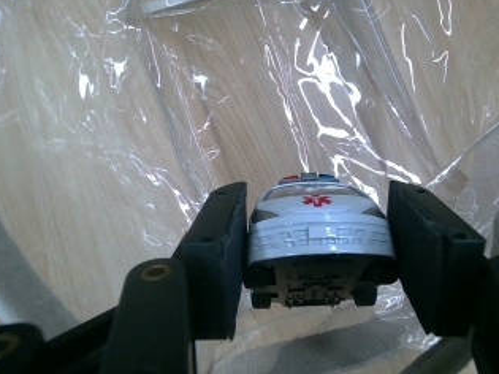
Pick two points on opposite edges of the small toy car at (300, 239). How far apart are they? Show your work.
Actual size ≈ 3.7 cm
Edges: (249, 241), (390, 237)
Size in the image = √((390 - 249)² + (241 - 237)²) = 141 px
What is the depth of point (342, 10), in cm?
29.3
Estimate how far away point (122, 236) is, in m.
0.253
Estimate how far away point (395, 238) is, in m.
0.095
